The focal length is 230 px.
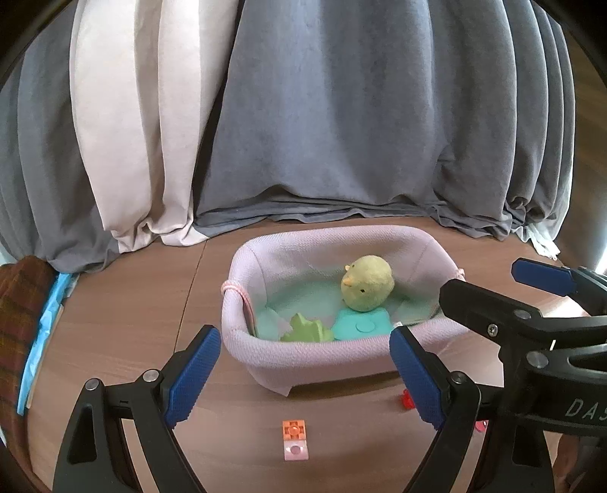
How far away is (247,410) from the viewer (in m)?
0.216

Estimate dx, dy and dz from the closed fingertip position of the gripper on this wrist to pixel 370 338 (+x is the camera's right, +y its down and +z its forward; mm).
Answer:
(50, 22, 33)

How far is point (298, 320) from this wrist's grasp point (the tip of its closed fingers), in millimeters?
96

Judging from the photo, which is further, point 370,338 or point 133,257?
point 133,257

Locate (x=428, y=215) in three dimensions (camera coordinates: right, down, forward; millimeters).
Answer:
(303, -116, 506)

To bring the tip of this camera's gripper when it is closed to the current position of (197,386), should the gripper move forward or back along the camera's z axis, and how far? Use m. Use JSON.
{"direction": "back", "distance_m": 0.052}

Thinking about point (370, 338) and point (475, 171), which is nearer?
point (370, 338)

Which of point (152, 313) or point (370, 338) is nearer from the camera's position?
point (370, 338)

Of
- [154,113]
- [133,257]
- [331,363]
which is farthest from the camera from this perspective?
[133,257]

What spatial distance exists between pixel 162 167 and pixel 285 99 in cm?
25.1

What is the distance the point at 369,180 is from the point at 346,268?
26.3 centimetres

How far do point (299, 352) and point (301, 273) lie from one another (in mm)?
126

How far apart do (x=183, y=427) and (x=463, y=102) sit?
2.277 feet

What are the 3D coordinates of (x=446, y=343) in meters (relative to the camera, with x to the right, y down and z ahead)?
(0.129, 0.072, 0.175)

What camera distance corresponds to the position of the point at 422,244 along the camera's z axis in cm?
24.9

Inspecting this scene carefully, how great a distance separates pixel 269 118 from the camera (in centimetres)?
30.3

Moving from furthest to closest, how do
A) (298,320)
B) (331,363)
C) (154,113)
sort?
(154,113)
(298,320)
(331,363)

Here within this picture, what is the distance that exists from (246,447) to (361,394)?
0.140 m

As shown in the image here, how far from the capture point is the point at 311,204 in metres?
0.492

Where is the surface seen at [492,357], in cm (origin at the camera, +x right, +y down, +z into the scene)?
(26.9, 13.4, 23.1)

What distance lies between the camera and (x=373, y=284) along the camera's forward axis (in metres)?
0.221

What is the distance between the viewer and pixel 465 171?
0.379m

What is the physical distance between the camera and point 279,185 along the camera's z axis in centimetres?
40.6

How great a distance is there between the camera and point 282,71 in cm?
25.4

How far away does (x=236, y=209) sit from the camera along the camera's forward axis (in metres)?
0.464

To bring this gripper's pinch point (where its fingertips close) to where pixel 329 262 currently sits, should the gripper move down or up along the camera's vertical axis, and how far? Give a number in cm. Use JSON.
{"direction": "up", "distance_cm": 3.5}

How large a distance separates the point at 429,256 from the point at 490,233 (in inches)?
15.14
